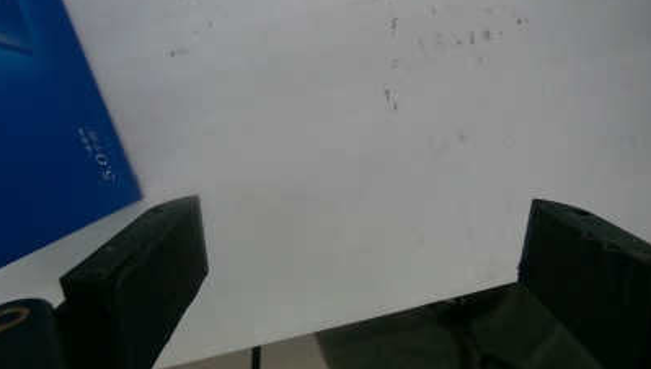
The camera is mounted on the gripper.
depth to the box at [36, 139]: 0.17 m.
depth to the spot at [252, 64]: 0.23 m.
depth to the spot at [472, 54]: 0.24 m.
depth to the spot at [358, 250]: 0.26 m.
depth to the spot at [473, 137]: 0.25 m.
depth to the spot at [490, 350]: 0.42 m.
